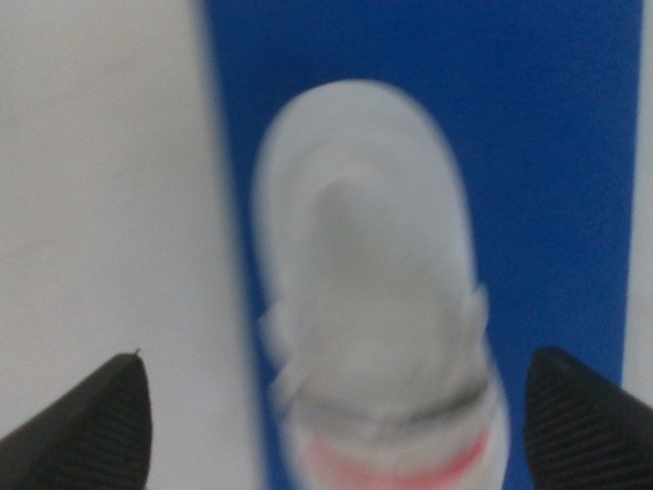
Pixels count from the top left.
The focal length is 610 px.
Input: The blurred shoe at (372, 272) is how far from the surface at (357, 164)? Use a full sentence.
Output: A string stretched from the surface at (357, 164) to the blurred shoe at (372, 272) would measure 28 mm.
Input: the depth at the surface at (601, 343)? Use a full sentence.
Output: In camera coordinates, the surface at (601, 343) has a depth of 175 mm.
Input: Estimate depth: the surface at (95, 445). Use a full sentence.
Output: Along the camera's viewing axis, the surface at (95, 445) is 95 mm out.
